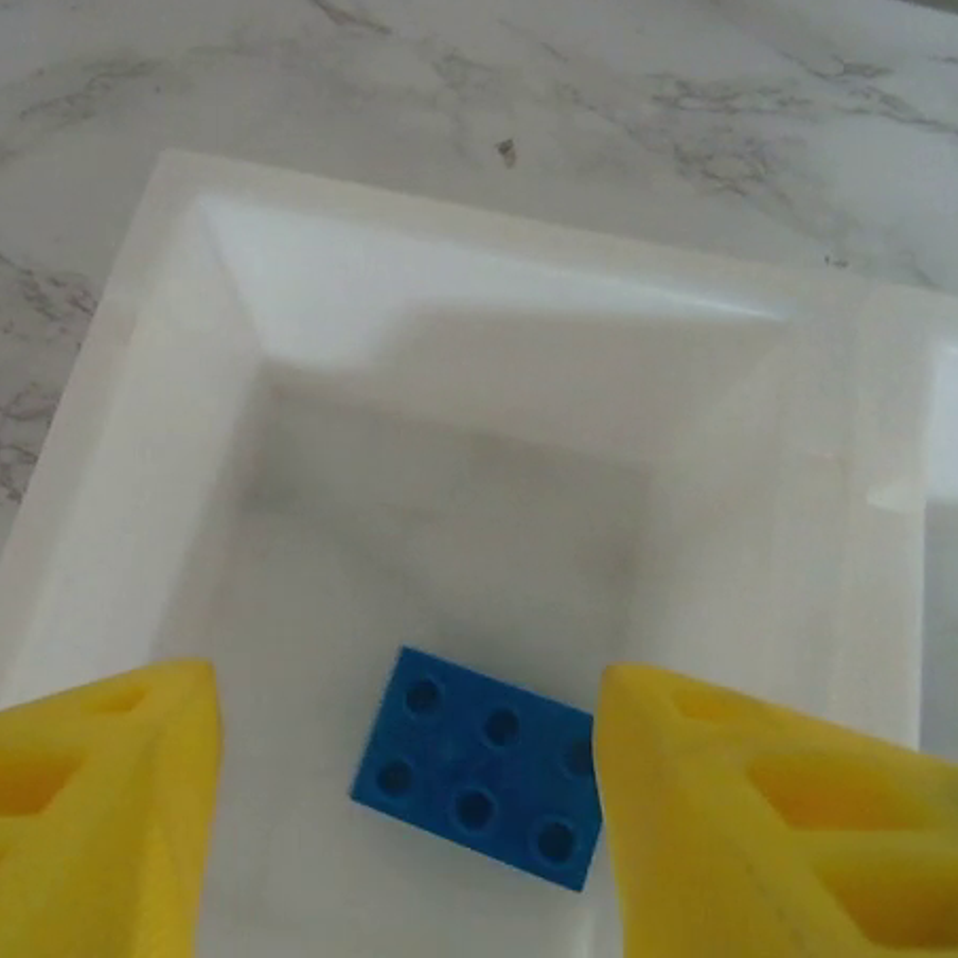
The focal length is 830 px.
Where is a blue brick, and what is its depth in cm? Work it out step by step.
Pixel: (475, 768)
Endpoints: (463, 844), (520, 689)
Size in pixels = √((520 − 463)² + (844 − 689)²) = 165 px
Real size ≈ 3.1 cm
Distance from the camera = focal length × real size ÷ size in pixels = 830 × 3.1 ÷ 165 = 15.6 cm
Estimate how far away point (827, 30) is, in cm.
25.0
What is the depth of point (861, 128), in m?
0.238
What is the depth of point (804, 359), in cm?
12.9
